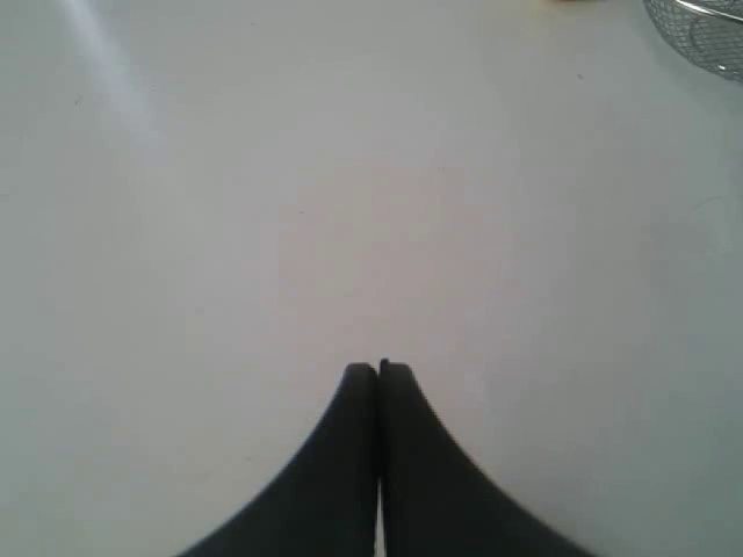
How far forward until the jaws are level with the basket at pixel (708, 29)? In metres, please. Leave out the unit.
0.273
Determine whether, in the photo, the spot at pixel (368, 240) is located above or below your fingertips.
above
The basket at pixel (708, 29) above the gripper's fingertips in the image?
yes
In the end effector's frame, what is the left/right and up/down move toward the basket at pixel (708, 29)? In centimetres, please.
20.3 to the right, 7.6 up
